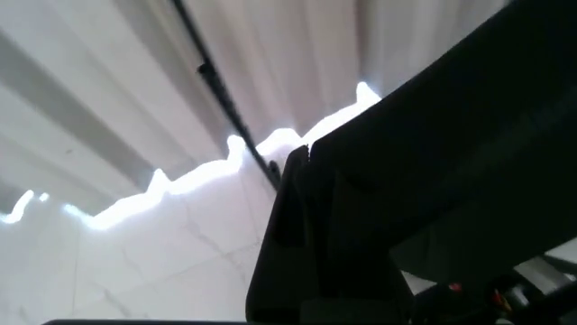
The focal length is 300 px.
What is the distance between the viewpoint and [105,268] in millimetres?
1157

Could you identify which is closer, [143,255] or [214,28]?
[214,28]

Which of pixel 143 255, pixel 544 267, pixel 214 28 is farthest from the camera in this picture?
pixel 143 255

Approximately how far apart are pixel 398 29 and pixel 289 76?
417 millimetres

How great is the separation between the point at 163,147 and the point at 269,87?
1.651ft

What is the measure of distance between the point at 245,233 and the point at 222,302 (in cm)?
25.3

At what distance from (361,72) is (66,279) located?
144.6 centimetres

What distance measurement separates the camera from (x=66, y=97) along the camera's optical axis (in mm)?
932

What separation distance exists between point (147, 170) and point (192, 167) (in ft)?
0.656

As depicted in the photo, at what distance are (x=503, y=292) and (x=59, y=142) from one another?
56.87 inches

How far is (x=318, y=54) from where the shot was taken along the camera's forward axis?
3.415 ft

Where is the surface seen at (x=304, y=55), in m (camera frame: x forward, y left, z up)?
(1.028, -0.068, 0.387)

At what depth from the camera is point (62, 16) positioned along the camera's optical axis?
2.442 ft

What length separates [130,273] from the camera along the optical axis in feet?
3.719

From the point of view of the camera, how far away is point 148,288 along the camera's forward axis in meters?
1.094

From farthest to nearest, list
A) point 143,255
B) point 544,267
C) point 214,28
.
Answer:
point 143,255
point 214,28
point 544,267

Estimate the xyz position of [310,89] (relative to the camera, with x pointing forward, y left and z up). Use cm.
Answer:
(115.7, -10.1, 29.9)

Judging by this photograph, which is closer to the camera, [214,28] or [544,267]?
[544,267]

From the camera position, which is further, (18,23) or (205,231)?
(205,231)

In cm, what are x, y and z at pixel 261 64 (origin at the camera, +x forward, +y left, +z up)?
(104.3, 8.2, 36.0)

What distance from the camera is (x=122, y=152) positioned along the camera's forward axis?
118.6 centimetres

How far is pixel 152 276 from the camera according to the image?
111.1cm

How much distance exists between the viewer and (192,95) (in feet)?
3.519
